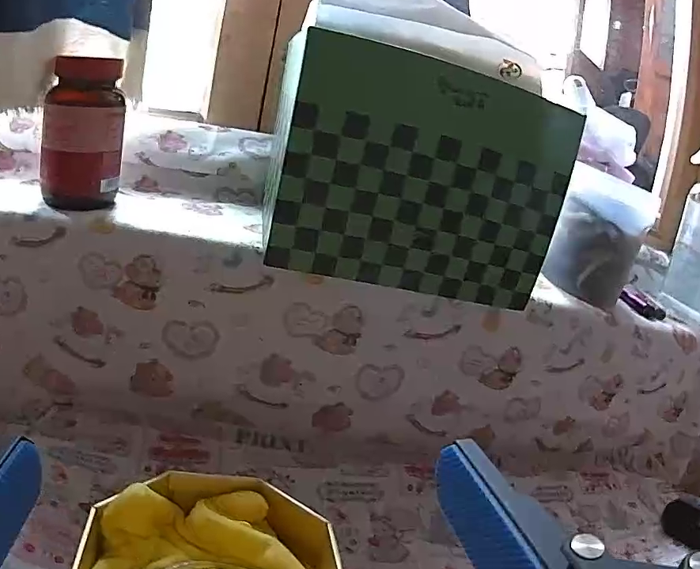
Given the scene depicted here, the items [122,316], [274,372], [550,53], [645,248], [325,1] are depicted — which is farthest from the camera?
[550,53]

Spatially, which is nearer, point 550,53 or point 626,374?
point 626,374

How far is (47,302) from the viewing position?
270 mm

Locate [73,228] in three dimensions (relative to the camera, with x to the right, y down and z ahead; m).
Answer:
(-0.165, -0.036, 0.258)

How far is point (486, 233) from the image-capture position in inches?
11.04

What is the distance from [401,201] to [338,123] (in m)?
0.05

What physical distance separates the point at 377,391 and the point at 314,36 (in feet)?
0.77

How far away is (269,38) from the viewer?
38.3 centimetres

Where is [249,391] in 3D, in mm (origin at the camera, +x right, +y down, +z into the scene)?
(-67, 73, 322)

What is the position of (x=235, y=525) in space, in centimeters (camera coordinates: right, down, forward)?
(-5.3, 12.1, 21.7)

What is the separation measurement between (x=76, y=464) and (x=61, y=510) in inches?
1.59

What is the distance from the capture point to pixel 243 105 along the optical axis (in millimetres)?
399

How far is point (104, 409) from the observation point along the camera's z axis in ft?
1.00

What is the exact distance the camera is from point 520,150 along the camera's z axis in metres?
0.26

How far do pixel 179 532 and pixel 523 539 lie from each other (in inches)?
8.15

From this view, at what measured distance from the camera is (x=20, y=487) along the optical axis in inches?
3.02

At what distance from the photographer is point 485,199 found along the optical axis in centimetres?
27.1

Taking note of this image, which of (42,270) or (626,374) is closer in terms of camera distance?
(42,270)

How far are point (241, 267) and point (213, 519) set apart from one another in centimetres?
14.7

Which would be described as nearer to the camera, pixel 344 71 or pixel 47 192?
pixel 344 71

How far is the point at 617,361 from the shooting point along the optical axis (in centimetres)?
37.8

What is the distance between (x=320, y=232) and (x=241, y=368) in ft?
0.37

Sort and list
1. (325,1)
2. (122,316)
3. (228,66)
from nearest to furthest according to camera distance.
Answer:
1. (325,1)
2. (122,316)
3. (228,66)
